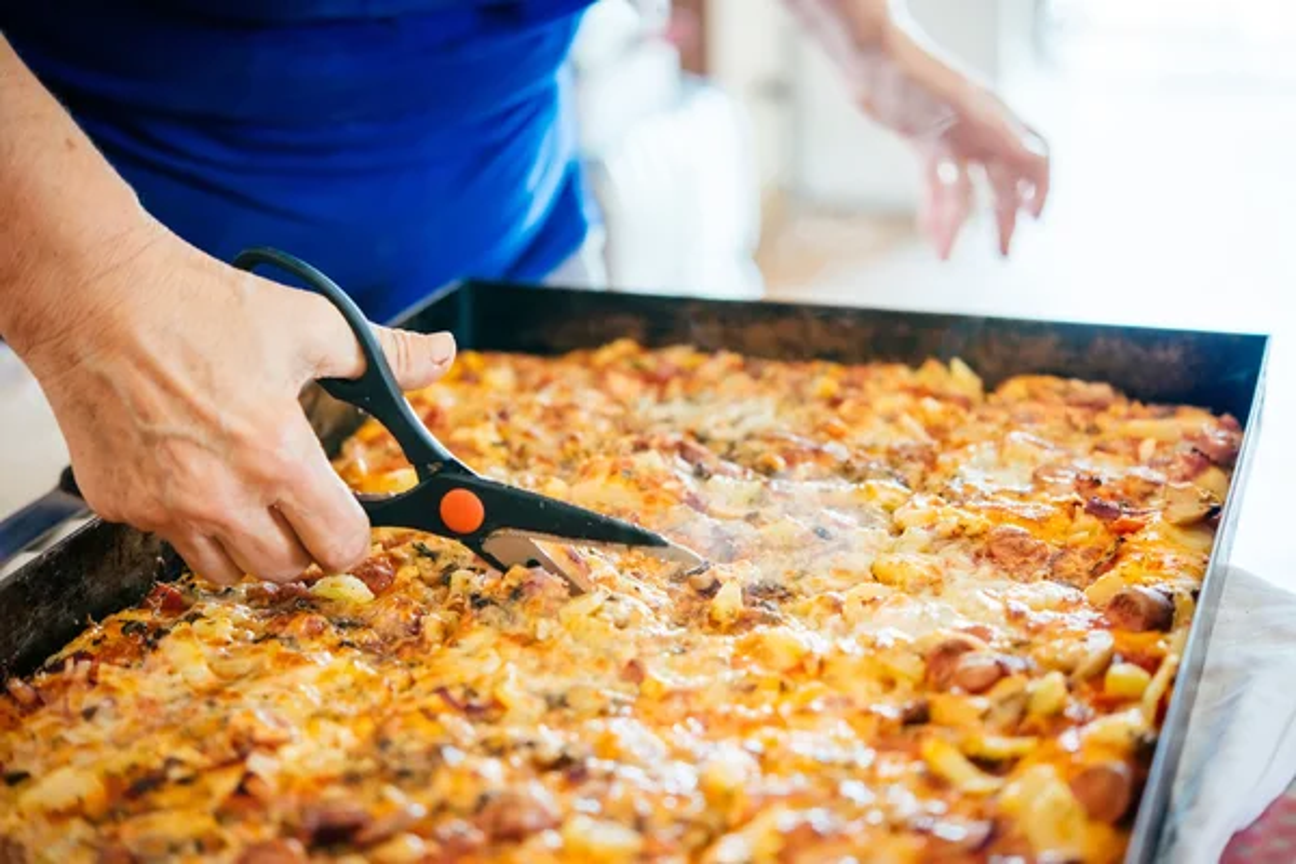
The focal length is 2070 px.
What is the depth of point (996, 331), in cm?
88.7
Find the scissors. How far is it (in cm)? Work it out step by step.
Location: (450, 478)
Opposite edges: (234, 262), (700, 569)
Span in pixels = √((700 − 234)² + (569 − 262)²) = 558 px
Real span ≈ 18.5 cm
Distance from the camera = focal length × real span / span in pixels = 2070 × 18.5 / 558 = 68.6 cm
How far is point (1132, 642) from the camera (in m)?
0.65
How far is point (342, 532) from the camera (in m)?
0.66
